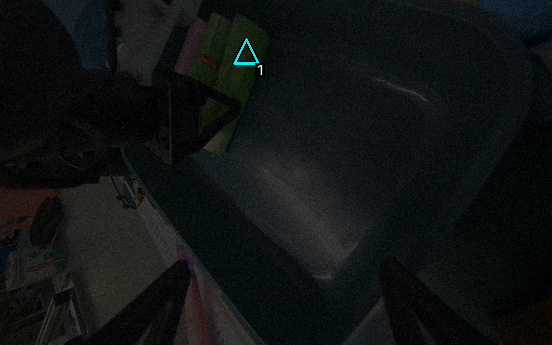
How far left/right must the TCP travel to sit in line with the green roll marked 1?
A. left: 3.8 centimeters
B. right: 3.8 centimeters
A
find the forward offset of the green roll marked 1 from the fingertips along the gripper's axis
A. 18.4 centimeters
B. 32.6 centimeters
A
